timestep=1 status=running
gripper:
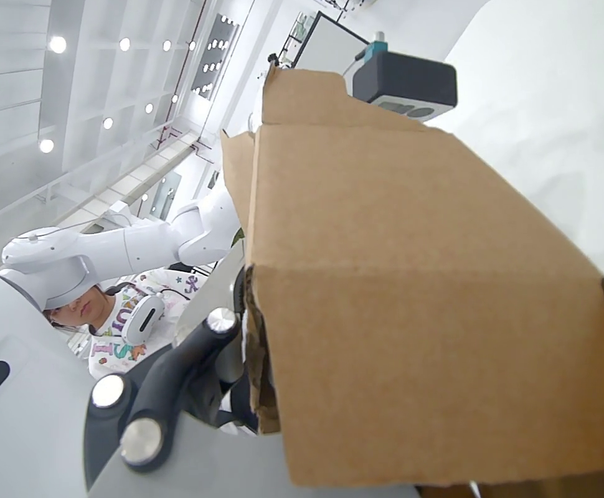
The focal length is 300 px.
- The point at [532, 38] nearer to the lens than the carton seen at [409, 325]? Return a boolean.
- false
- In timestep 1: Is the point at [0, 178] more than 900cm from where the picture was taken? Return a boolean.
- false
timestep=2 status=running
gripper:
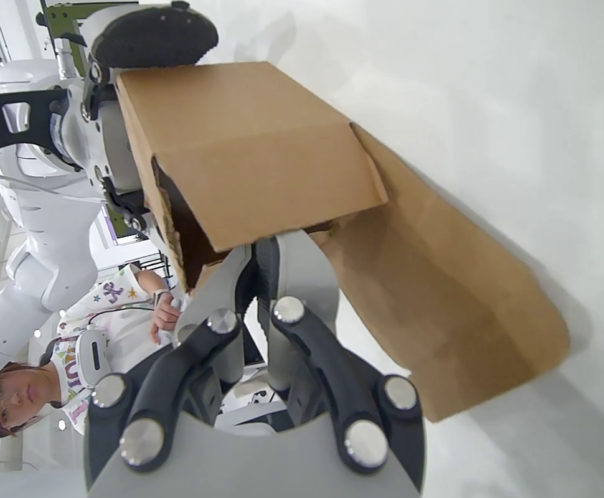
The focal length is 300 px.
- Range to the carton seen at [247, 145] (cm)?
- 10.3cm
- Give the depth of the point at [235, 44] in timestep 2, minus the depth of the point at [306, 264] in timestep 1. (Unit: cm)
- 12.3cm
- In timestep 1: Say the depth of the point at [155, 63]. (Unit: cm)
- 505.2cm
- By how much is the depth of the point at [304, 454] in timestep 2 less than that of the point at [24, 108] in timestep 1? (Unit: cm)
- 348.0cm
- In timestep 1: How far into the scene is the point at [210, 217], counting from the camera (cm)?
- 53.0cm
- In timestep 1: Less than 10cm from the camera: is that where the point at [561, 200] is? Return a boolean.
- false
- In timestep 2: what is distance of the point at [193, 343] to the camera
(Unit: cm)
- 7.7cm
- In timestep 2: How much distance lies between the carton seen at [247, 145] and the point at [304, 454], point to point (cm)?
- 9.2cm
